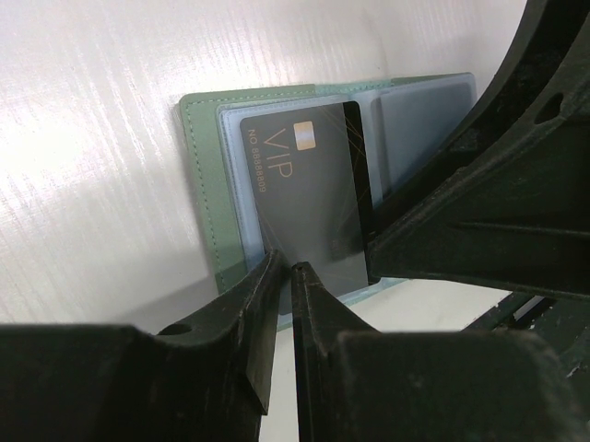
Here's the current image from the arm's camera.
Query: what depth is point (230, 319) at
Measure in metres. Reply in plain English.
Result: Point (230, 319) sits 0.086 metres from the camera.
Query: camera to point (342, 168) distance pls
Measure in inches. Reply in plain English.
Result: Point (342, 168) is at a depth of 6.2 inches.
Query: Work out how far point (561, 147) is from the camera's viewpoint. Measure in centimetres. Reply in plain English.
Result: Point (561, 147) lies at roughly 10.8 centimetres from the camera.
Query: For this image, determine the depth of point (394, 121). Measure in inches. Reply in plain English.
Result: From the viewpoint of this photo, point (394, 121) is 6.6 inches away.
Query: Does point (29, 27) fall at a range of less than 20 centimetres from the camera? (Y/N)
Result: Y
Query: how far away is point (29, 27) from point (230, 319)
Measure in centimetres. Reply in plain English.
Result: As the crow flies, point (230, 319) to point (29, 27) is 11.4 centimetres.
